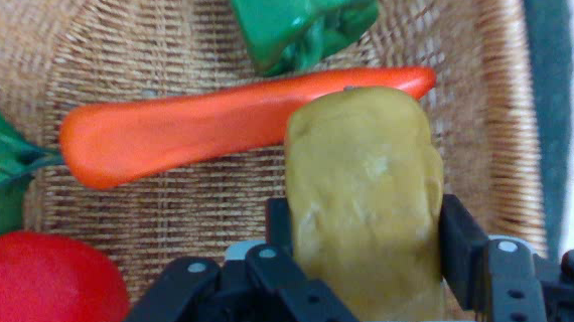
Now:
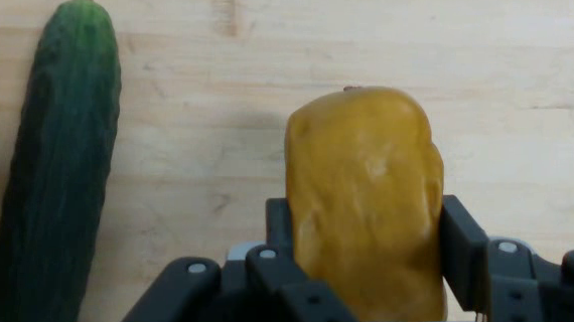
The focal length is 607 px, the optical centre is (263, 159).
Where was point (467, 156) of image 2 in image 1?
out of view
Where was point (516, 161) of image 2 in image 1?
out of view
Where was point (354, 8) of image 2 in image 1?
out of view
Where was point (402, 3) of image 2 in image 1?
out of view
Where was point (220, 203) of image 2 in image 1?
out of view
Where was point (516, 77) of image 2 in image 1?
out of view
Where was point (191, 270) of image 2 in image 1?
on the gripper
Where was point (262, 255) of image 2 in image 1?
on the gripper
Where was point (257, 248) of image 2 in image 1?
on the gripper
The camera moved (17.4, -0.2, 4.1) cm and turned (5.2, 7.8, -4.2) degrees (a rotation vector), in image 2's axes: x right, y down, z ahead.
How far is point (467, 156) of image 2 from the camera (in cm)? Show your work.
Match in image 1: out of view, so can't triangulate
Estimated depth ≈ 30.5 cm
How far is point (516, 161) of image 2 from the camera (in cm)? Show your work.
Match in image 1: out of view, so can't triangulate
Estimated depth ≈ 30.6 cm
